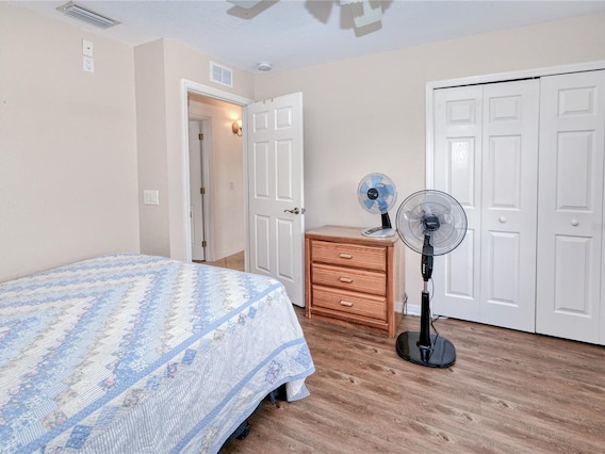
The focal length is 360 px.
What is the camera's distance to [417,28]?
2678 millimetres

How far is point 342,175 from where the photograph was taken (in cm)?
344

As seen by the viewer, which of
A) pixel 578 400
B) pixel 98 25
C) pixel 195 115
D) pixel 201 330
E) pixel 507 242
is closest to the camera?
pixel 201 330

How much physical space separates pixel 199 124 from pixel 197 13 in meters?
2.75

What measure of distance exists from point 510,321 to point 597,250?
30.8 inches

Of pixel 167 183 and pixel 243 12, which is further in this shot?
pixel 167 183

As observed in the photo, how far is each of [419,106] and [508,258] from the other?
1427 millimetres

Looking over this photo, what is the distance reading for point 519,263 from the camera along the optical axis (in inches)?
113

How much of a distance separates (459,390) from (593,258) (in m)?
1.47

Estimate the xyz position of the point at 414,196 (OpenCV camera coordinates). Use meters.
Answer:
(0.75, -0.21, 2.46)

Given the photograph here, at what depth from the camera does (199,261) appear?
5187 mm

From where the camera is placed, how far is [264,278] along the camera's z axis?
1987 mm

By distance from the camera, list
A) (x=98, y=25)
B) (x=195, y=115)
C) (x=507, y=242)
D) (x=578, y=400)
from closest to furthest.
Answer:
(x=578, y=400) → (x=98, y=25) → (x=507, y=242) → (x=195, y=115)

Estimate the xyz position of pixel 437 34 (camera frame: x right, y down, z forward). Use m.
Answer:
(1.04, -1.48, 2.82)

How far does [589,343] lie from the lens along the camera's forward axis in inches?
106

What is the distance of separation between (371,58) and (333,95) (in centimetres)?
45

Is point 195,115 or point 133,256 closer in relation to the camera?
point 133,256

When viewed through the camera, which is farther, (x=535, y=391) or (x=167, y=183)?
(x=167, y=183)

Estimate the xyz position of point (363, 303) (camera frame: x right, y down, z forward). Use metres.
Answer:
(0.49, 0.61, 2.91)

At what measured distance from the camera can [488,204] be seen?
2.93 meters

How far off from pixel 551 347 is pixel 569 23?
7.51 feet

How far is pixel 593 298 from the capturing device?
2.66 metres

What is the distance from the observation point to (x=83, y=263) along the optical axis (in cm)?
233
